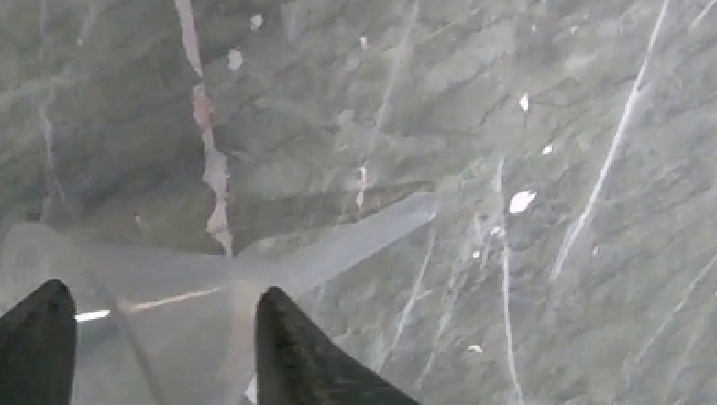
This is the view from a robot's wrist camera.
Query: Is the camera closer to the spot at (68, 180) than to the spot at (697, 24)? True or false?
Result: True
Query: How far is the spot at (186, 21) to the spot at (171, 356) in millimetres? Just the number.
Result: 80
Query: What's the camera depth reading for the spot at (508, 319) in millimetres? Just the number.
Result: 244
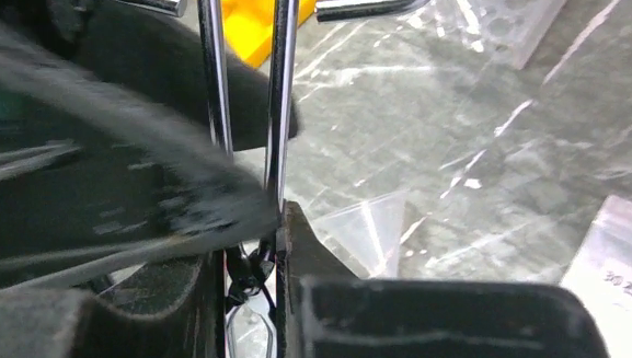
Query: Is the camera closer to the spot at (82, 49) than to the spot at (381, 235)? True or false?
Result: True
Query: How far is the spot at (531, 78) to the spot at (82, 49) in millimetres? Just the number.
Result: 278
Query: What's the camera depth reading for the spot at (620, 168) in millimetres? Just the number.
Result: 283
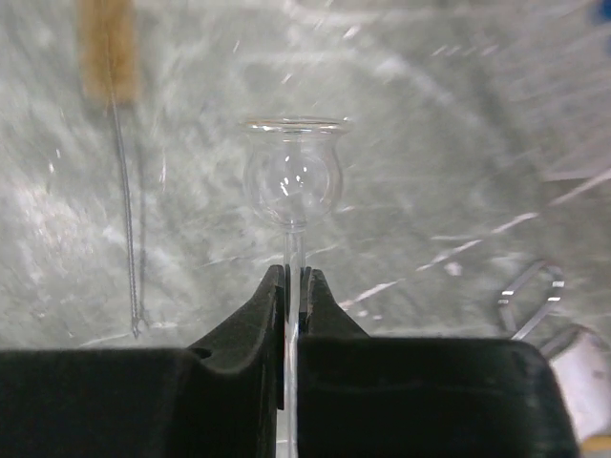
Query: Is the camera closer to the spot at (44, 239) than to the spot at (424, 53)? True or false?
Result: True
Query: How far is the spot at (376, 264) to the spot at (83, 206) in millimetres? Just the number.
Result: 153
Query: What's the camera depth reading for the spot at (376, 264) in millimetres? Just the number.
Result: 230
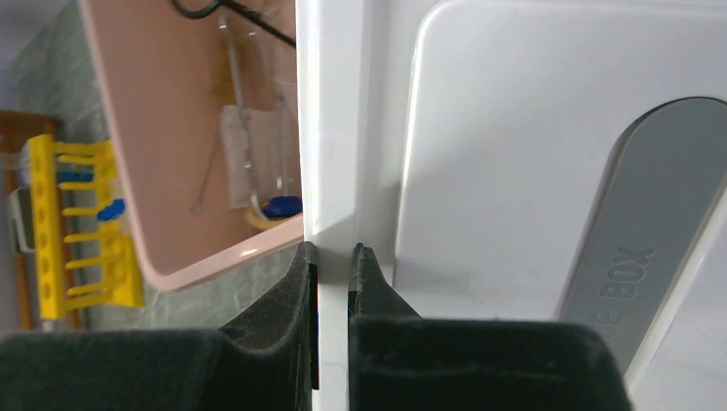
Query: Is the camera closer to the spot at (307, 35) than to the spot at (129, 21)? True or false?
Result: True
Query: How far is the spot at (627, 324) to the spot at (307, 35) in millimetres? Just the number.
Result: 148
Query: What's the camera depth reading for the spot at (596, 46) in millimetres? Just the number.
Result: 115
